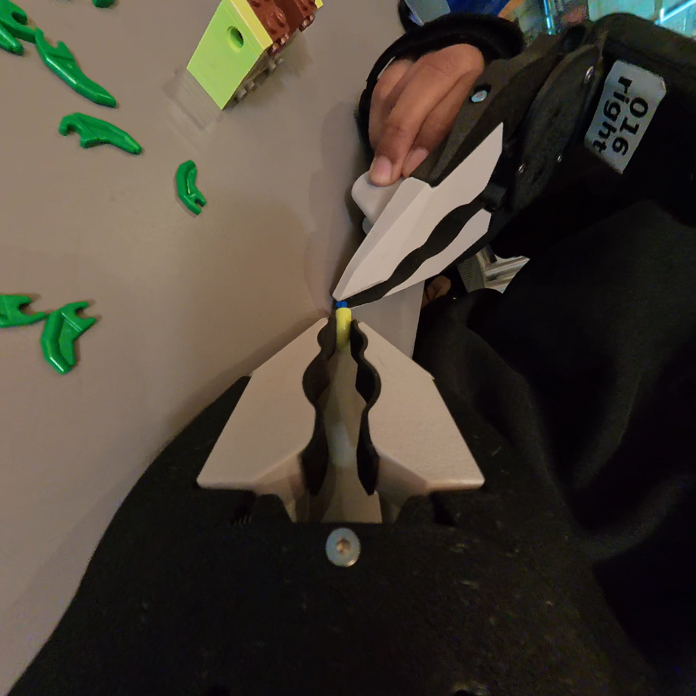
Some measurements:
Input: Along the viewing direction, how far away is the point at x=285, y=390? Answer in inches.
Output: about 3.5 in
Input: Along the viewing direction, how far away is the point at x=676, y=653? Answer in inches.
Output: about 5.4 in
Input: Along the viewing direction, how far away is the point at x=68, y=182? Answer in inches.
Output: about 3.2 in
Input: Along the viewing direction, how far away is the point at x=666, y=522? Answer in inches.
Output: about 6.4 in
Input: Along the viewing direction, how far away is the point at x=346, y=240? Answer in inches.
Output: about 6.9 in
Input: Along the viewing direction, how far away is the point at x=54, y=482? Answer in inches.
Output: about 2.8 in
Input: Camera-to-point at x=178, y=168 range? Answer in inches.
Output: about 4.1 in
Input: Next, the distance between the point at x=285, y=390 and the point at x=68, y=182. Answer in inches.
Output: about 3.3 in
